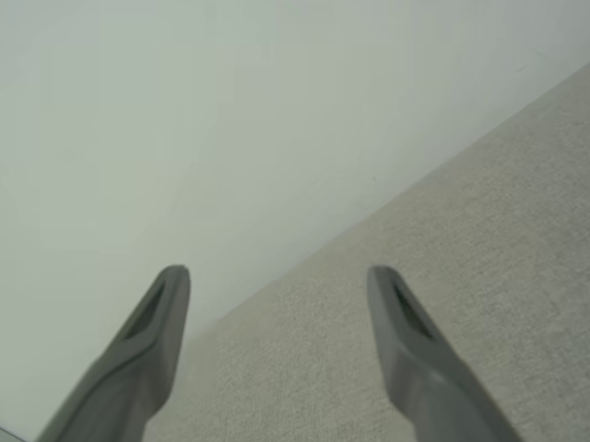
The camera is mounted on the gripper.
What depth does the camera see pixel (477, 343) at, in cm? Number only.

24.7

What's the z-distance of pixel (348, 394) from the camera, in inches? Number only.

11.2

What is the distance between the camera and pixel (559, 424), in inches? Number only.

7.5

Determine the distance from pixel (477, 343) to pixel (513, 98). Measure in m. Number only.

0.417

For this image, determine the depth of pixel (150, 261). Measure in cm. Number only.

71.8

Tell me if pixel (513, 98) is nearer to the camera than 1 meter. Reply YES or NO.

YES

